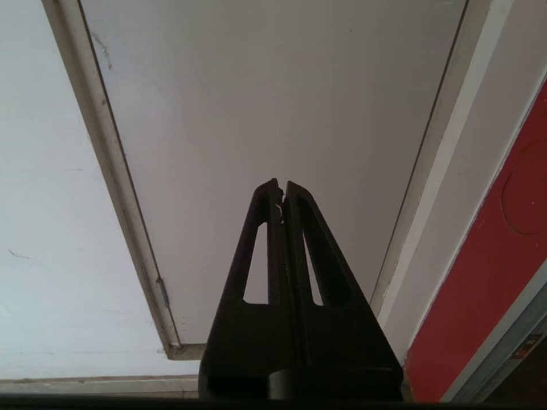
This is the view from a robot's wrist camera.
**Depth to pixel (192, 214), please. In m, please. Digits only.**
0.688

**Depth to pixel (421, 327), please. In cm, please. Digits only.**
90.0

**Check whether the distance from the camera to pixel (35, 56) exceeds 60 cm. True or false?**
False.

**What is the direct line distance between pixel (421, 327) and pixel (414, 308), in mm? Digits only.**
70

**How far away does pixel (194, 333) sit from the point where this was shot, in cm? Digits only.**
95.6

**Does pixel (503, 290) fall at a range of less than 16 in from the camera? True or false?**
False.

